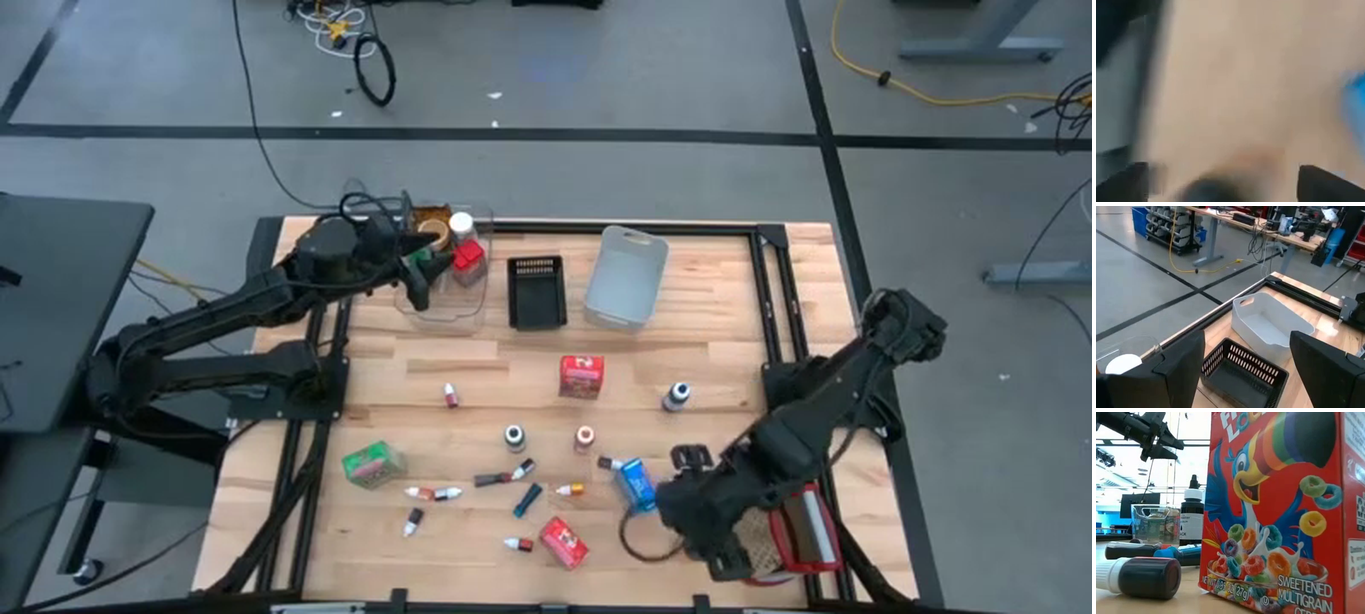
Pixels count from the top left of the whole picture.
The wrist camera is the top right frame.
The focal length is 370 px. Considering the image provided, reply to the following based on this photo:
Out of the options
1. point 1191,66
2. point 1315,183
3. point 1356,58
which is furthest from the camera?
point 1191,66

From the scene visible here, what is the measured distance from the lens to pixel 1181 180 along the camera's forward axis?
0.30 metres

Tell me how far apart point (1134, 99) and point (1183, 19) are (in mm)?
79

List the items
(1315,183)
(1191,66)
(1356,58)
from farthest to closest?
(1191,66)
(1356,58)
(1315,183)

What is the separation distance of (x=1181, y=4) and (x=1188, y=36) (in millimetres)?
27

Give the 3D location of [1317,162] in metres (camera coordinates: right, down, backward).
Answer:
(0.063, 0.045, -0.279)

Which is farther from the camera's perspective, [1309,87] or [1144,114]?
[1144,114]

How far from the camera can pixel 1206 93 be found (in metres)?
0.30

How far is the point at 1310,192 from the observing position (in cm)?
9.7

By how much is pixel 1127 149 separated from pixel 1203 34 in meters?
0.12

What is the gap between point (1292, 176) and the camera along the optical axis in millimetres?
282

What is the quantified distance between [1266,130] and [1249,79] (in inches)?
1.59

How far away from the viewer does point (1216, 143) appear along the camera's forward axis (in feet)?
0.97

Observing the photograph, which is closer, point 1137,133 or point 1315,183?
point 1315,183

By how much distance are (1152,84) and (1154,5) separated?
6.6cm

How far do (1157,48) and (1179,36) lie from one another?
0.02m

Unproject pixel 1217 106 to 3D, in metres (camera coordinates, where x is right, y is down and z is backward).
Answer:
(-0.011, 0.004, -0.294)

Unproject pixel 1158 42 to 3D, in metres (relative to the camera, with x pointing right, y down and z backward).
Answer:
(-0.060, -0.049, -0.306)

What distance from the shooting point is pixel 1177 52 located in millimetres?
302

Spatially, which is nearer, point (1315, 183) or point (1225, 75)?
point (1315, 183)

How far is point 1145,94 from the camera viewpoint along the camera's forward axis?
1.010 feet

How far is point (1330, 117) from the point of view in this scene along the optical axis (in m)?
0.28

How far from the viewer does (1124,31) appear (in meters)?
0.31
